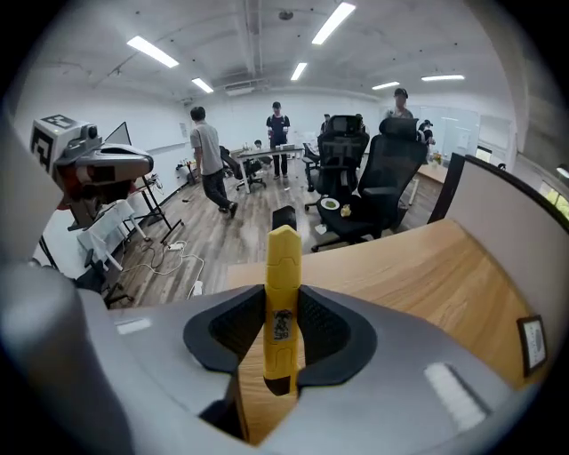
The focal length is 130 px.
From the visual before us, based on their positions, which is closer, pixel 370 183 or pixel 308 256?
pixel 308 256

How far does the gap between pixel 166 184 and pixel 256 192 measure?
320.8 centimetres

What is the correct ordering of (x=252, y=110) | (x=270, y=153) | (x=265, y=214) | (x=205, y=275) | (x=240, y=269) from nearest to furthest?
(x=240, y=269)
(x=205, y=275)
(x=265, y=214)
(x=270, y=153)
(x=252, y=110)

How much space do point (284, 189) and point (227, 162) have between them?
4.297 feet

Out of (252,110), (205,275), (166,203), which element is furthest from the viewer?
(252,110)

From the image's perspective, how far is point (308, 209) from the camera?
1.936 m

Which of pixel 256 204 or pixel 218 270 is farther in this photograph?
pixel 256 204

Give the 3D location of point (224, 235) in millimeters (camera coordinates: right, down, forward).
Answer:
(-789, 141, 1707)

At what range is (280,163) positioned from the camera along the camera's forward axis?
322.1 cm

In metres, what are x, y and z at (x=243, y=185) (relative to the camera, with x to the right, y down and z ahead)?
(-0.986, -0.954, 3.131)

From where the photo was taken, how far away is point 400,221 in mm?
1332

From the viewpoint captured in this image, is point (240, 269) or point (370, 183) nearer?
point (240, 269)

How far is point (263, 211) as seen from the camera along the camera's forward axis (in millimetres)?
2061

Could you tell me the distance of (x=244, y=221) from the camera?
6.213 feet

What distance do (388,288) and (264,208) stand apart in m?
2.022

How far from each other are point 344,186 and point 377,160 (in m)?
0.441

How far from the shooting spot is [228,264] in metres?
1.312

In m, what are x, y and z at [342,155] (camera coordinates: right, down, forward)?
(0.575, -0.670, 1.172)

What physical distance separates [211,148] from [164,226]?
6.085 feet

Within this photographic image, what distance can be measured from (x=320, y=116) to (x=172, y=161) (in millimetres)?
5561

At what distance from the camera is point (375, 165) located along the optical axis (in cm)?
94.9

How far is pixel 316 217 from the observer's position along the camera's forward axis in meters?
1.772

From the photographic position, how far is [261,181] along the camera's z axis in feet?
9.562
